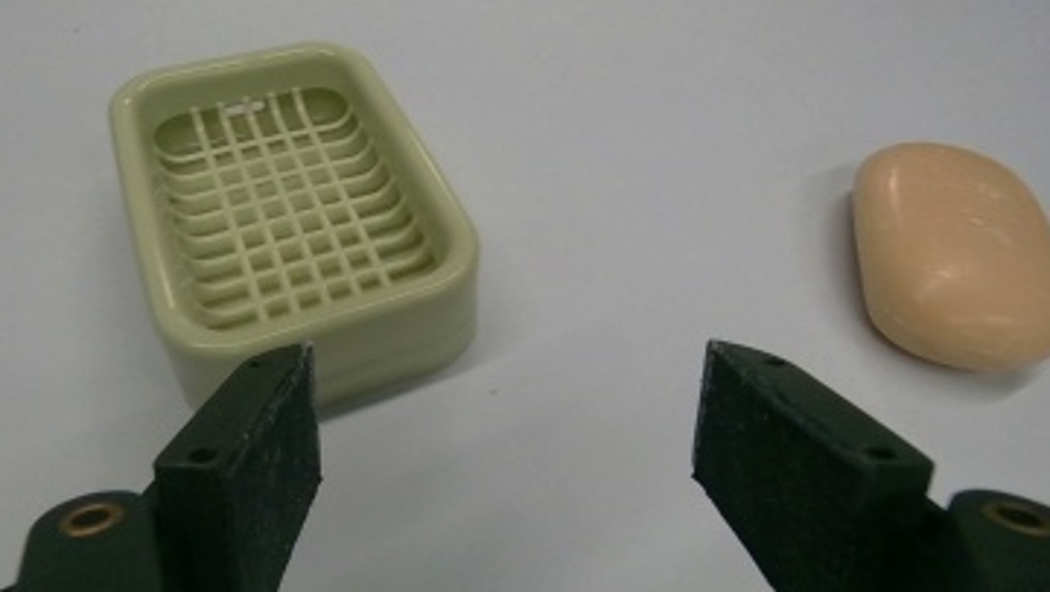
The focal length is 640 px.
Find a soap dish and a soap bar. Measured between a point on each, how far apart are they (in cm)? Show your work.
Soap dish: at (304, 228), depth ≈ 19.3 cm
Soap bar: at (955, 243), depth ≈ 18.7 cm
Gap in the image plane ≈ 19.5 cm
Depth gap = 19.3 - 18.7 = 0.6 cm
Total distance = √(gap in the image plane² + depth gap²) = √(19.5² + 0.6²) = 19.5 cm
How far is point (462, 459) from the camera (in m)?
0.17
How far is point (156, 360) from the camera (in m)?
0.18
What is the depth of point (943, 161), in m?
0.21
